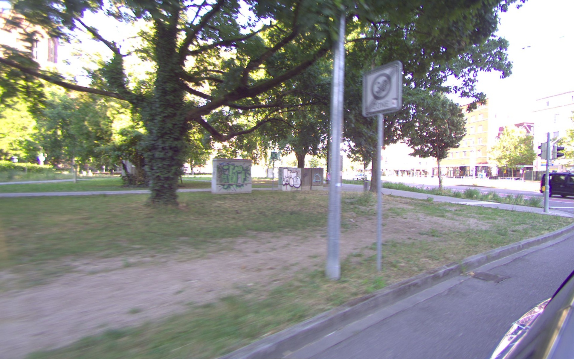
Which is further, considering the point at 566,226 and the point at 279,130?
the point at 279,130

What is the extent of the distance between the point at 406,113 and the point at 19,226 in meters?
16.0

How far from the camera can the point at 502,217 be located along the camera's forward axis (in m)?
9.83

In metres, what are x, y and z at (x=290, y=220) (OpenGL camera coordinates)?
(0.20, -1.16, -8.08)

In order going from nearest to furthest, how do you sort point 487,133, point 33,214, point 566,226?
1. point 33,214
2. point 566,226
3. point 487,133

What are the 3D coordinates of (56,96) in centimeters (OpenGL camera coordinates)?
(-1720, 580, -2249)

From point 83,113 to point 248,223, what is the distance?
52.4 feet

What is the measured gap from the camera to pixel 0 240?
5.03 metres

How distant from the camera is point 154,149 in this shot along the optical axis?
863 centimetres

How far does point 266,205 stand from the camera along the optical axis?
10.1m

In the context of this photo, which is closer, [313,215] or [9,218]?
[9,218]

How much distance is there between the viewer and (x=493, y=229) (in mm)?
7564

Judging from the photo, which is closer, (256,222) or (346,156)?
(256,222)

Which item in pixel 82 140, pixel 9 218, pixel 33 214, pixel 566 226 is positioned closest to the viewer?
pixel 9 218

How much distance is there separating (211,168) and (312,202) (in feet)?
18.2

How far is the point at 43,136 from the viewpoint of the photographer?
916 inches

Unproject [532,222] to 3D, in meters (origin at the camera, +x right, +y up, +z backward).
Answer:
(7.57, -1.36, -9.01)

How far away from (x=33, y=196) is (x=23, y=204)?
11.5 ft

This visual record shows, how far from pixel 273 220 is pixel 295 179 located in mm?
9997

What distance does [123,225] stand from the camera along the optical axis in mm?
6482

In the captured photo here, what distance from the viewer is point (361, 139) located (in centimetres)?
913

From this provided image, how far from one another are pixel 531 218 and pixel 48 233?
13261 millimetres

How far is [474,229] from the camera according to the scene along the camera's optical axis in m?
7.58
